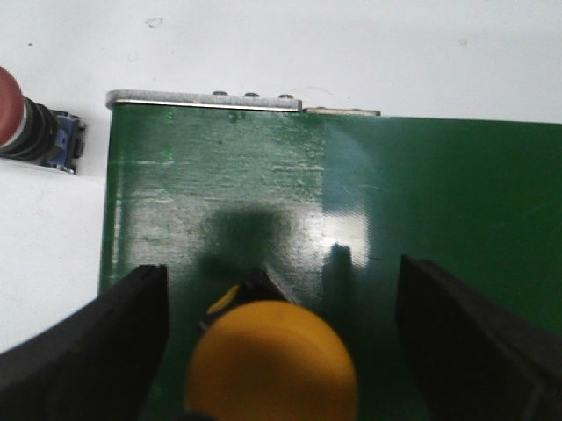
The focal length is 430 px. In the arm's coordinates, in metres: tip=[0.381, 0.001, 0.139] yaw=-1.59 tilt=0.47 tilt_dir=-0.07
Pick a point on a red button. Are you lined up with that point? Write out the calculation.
Red button: at (10, 92)
Spot straight below the gripper: (280, 315)
Offset right in the picture ≈ -0.104 m
Offset up in the picture ≈ 0.074 m
Picture right, in the arm's axes = (cos(yaw), sin(yaw)) = (cos(-1.59), sin(-1.59)) = (-0.019, -1.000)
Picture up, in the arm's axes = (-sin(yaw), cos(yaw)) = (1.000, -0.019)
Move = offset right * picture right + offset up * picture up = -0.104 * (-0.019, -1.000) + 0.074 * (1.000, -0.019) = (0.076, 0.103) m
Target = tip + move = (0.381, 0.001) + (0.076, 0.103) = (0.457, 0.104) m
Distance to move = sqrt(0.076^2 + 0.103^2) = 0.128 m
Lined up (within 0.02 m)? 0.128 >= 0.02, so no
